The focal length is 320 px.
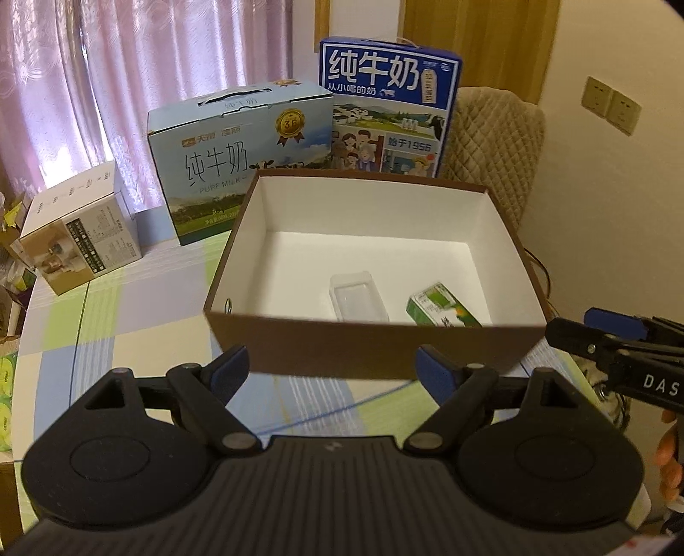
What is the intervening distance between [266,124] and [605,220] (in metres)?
0.845

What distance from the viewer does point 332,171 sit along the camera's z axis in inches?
16.97

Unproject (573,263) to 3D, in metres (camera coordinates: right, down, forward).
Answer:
(0.714, -0.032, 0.759)

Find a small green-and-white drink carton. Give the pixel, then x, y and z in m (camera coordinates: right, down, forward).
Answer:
[442, 309], at (0.135, 0.044, 0.380)

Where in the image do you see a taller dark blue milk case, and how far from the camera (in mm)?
(389, 107), 470 mm

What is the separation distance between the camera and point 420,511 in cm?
4.1

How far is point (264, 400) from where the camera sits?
1.077ft

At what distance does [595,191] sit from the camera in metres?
0.619

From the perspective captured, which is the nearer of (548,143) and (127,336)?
(127,336)

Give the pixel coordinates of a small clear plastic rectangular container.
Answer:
[358,297]

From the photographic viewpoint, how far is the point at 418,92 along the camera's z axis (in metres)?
0.441

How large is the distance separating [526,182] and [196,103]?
0.883 meters

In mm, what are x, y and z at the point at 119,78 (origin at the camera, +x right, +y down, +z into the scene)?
(-852, -777, 869)

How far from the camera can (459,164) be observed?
2.195 ft

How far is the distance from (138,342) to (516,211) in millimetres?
1012

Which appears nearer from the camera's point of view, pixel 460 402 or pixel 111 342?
pixel 460 402

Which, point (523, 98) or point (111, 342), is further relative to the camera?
point (523, 98)

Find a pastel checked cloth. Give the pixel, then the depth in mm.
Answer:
[141,316], 387 mm

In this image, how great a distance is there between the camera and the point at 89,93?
2.740ft

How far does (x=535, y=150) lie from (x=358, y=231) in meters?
0.656

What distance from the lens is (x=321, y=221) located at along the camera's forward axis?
488 mm
